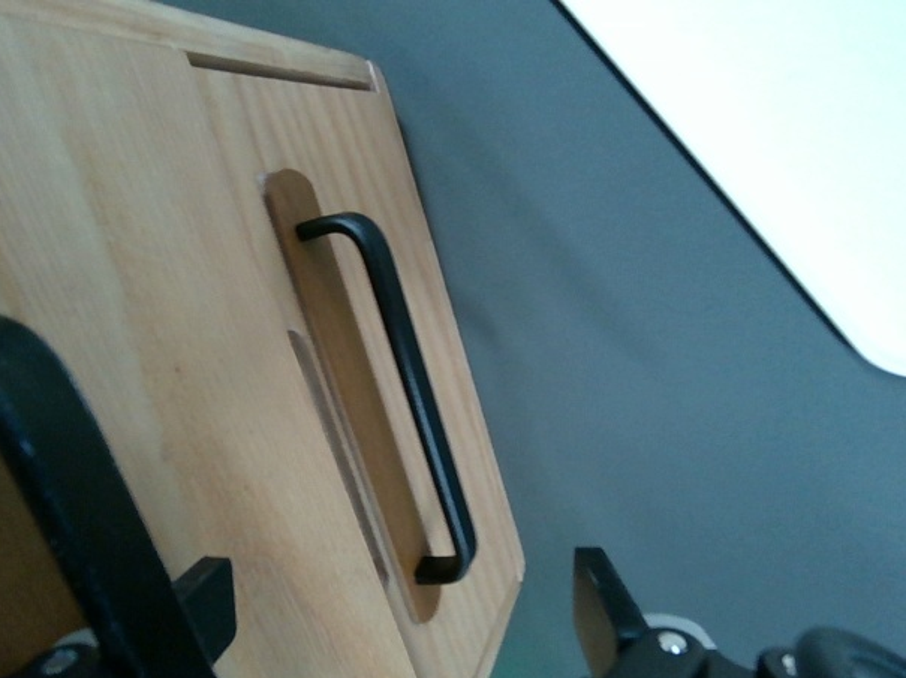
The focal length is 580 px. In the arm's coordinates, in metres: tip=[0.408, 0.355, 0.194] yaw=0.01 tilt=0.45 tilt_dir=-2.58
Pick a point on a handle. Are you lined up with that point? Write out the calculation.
Handle: at (435, 569)
Spot straight below the gripper: (556, 330)
Gap right in the picture ≈ -0.026 m
Gap up in the picture ≈ -0.080 m
Picture right, in the arm's axes = (cos(yaw), sin(yaw)) = (cos(0.01), sin(0.01)) = (1.000, 0.010)
Picture up, in the arm's axes = (-sin(yaw), cos(yaw)) = (-0.010, 1.000)
Move = gap right × picture right + gap up × picture up = -0.026 × (1.000, 0.010) + (-0.080) × (-0.010, 1.000) = (-0.025, -0.080) m
Goal = tip + move = (0.408, 0.355) + (-0.025, -0.080) = (0.383, 0.275) m
Length of the move = √((-0.025)² + (-0.080)²) = 0.084 m
Lined up (within 0.02 m)? 0.084 ≥ 0.02, so no
